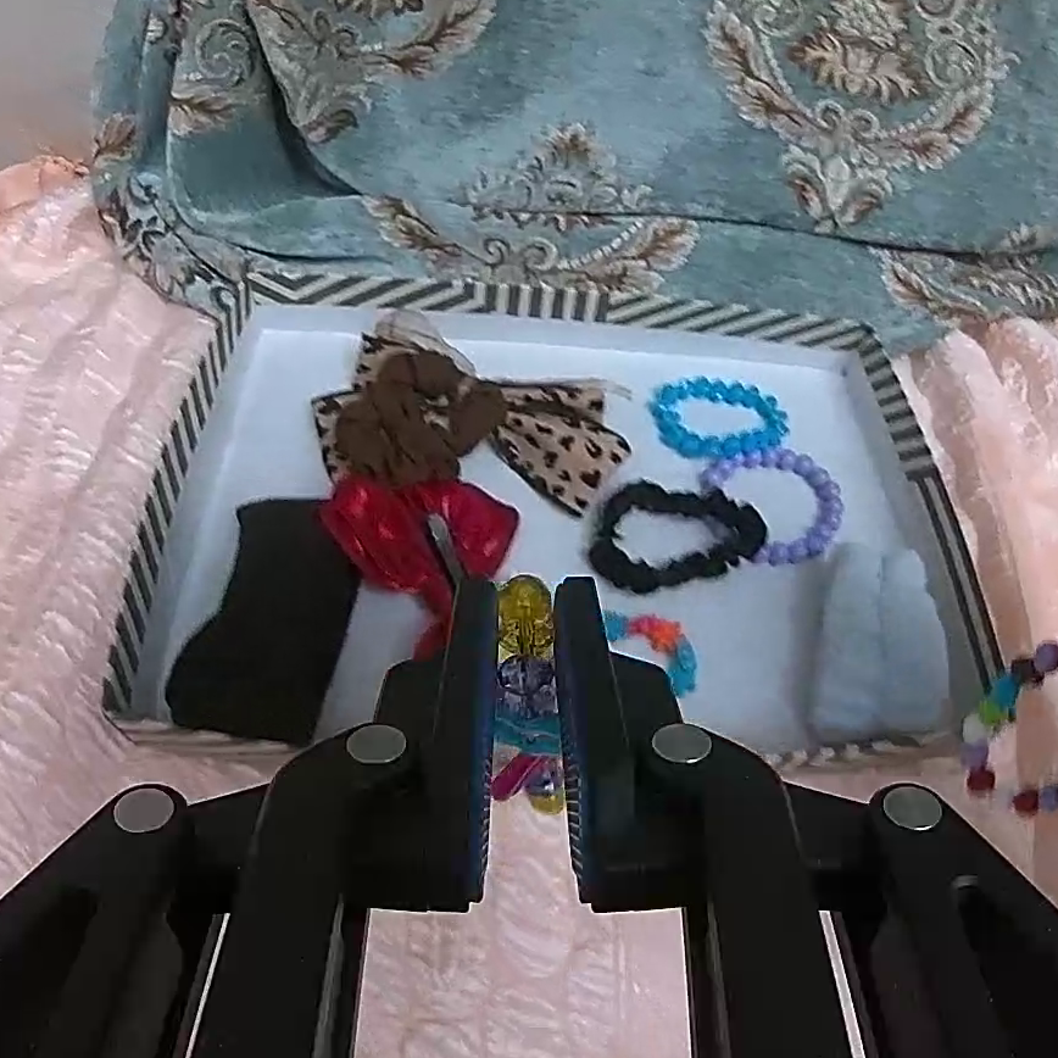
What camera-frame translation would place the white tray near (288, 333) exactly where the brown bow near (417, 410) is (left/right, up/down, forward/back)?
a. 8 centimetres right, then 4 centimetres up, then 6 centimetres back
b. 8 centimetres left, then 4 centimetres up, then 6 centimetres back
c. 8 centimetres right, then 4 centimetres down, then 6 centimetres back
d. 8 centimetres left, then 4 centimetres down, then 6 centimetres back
c
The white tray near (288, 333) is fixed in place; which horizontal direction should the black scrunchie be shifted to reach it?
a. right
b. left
b
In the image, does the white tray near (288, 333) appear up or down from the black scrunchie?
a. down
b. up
b
